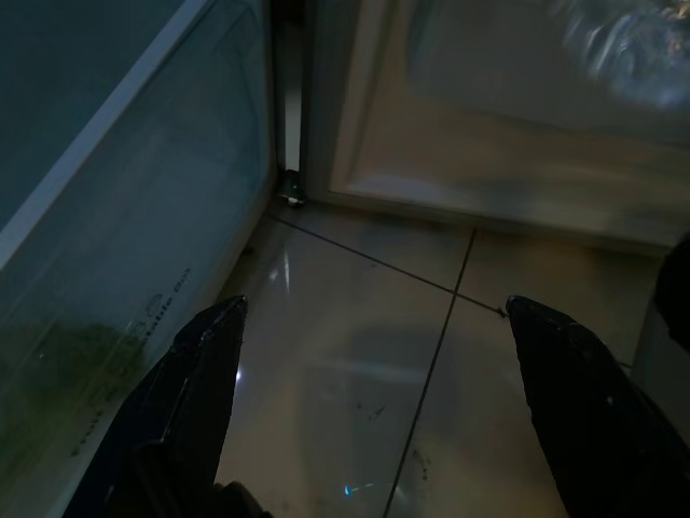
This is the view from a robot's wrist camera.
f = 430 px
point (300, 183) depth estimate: 49.9 cm
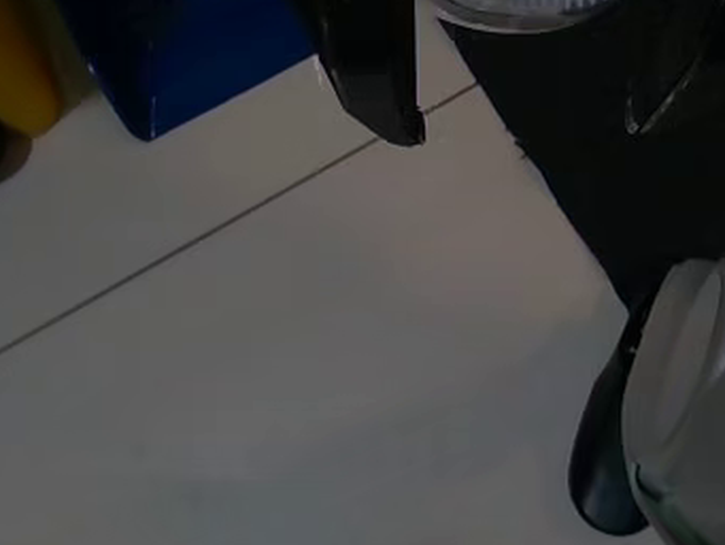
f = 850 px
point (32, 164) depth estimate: 76.6 cm
